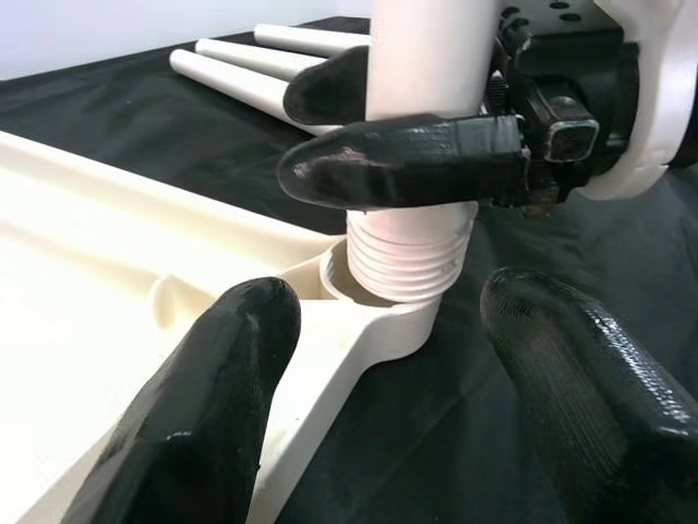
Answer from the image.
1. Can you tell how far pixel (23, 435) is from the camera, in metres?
approx. 0.166 m
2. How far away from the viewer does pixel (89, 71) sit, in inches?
approx. 19.3 in
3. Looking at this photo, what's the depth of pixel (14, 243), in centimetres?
approx. 25.2 cm
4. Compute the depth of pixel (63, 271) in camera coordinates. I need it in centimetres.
approx. 23.3 cm
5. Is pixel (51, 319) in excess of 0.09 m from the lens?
yes
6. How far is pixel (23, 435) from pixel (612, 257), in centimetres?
approx. 30.8 cm
